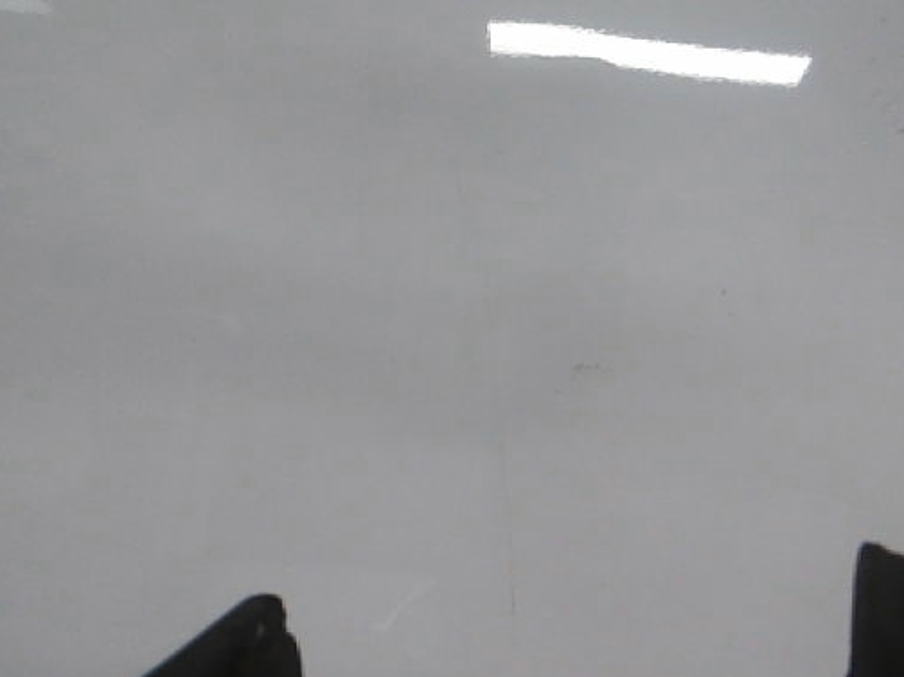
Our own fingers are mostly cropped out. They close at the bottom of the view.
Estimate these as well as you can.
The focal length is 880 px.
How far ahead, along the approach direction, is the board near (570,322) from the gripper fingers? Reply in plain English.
Close to 0.197 m.
